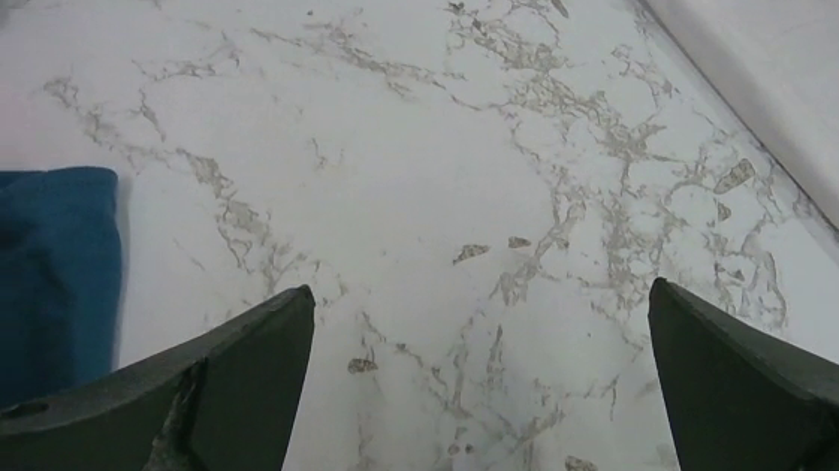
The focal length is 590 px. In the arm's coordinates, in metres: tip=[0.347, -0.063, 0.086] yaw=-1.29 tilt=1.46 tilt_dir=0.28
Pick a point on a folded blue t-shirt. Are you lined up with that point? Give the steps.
Folded blue t-shirt: pixel (53, 269)
Spot straight below the gripper: (482, 393)
Gap right in the image ≈ -0.157 m
Gap up in the image ≈ 0.038 m
Image right, in the arm's axes = (cos(yaw), sin(yaw)) = (cos(-1.29), sin(-1.29)) = (0.277, -0.961)
Image up, in the arm's axes = (-sin(yaw), cos(yaw)) = (0.961, 0.277)
Move = gap right × image right + gap up × image up = -0.157 × (0.277, -0.961) + 0.038 × (0.961, 0.277) = (-0.007, 0.161) m
Target = tip + move = (0.347, -0.063) + (-0.007, 0.161) = (0.340, 0.098) m
Distance to move = √((-0.007)² + 0.161²) = 0.161 m
Lined up (within 0.02 m)? 0.161 ≥ 0.02, so no
